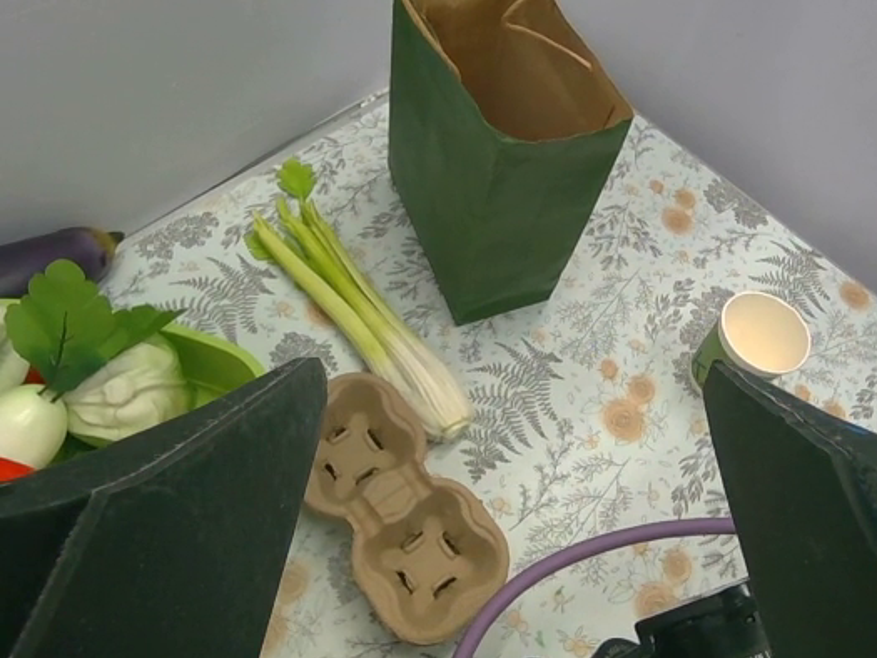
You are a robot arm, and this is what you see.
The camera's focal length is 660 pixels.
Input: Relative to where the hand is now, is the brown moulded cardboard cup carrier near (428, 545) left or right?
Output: My answer: left.
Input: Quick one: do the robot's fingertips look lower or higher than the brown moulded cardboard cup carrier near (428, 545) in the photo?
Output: The robot's fingertips are higher in the photo.
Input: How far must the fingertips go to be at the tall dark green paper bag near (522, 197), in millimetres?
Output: 376 millimetres from the fingertips.
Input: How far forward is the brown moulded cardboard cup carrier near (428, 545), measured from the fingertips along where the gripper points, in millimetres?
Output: Approximately 101 millimetres.
